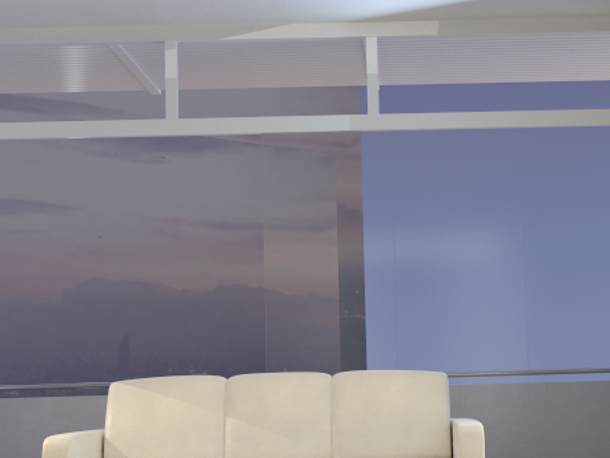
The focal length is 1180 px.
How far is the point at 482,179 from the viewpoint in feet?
29.7

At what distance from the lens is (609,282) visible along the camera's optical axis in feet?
29.0

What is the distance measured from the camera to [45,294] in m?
13.8

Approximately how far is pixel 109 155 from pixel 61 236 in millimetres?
1173

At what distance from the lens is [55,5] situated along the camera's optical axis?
895 cm

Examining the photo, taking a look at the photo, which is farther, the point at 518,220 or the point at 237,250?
the point at 237,250

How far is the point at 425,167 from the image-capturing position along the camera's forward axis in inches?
358

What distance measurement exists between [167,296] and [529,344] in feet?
22.0

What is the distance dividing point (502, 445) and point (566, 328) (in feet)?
3.34

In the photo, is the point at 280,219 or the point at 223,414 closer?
the point at 223,414

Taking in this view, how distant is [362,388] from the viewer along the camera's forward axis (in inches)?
252

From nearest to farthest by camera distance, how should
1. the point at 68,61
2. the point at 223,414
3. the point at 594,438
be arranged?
1. the point at 223,414
2. the point at 594,438
3. the point at 68,61

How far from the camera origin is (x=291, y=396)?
253 inches

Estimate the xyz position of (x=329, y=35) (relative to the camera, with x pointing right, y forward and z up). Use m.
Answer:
(0.20, 9.27, 1.48)

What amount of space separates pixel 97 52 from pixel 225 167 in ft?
18.5

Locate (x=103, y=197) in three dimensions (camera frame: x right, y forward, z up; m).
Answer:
(-2.35, 14.36, 0.35)

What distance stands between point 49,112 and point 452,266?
23.4 feet

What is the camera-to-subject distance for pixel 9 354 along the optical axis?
530 inches

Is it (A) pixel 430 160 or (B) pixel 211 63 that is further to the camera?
(B) pixel 211 63

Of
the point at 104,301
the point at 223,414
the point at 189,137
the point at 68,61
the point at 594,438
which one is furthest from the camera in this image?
the point at 189,137

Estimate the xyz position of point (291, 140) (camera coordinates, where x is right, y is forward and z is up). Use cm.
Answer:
(-10, 922, 67)

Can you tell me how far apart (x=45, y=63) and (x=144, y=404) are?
4.45 meters

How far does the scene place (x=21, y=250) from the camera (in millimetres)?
13713
